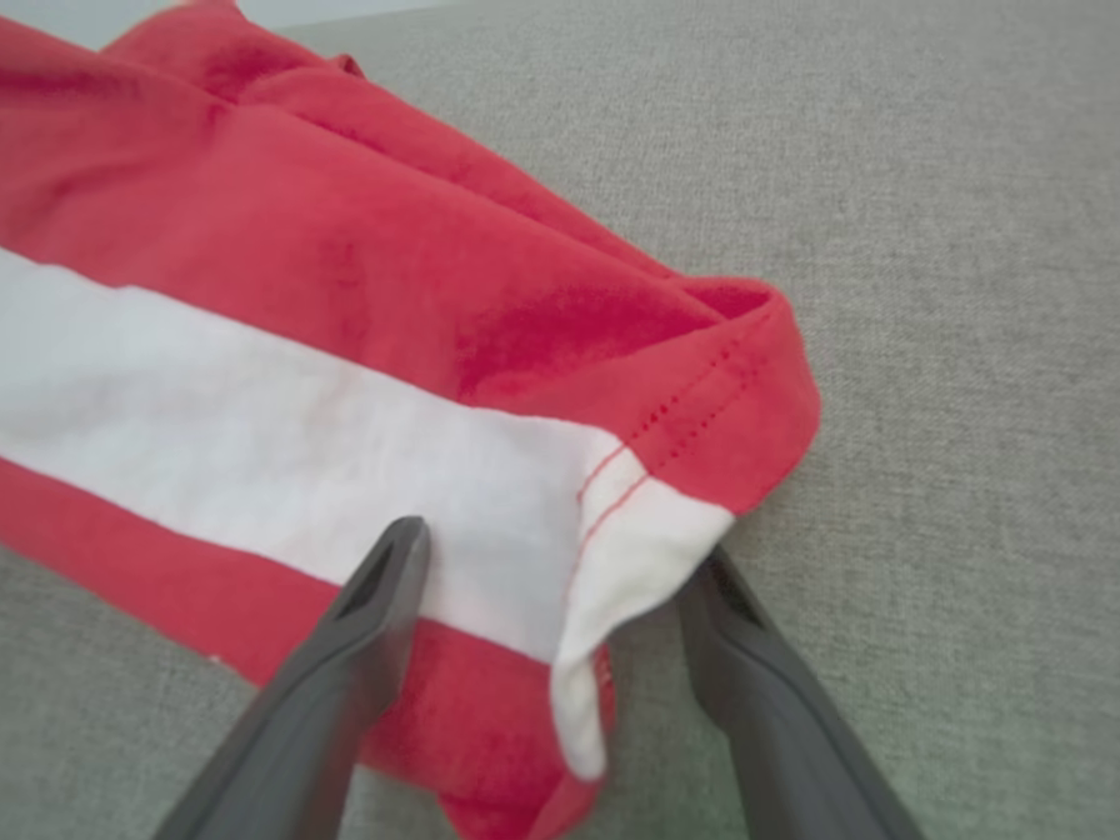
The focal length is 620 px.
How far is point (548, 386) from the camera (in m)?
0.10
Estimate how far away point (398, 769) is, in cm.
9.0
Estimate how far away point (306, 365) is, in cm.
10.6
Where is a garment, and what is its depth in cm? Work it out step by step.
Location: (193, 316)
Opposite edges: (80, 582), (378, 88)
Span in pixels = sqrt((378 - 80)**2 + (582 - 88)**2) = 577 px
Actual span ~ 10.4 cm
Distance from the camera = focal length * actual span / span in pixels = 620 * 10.4 / 577 = 11.2 cm
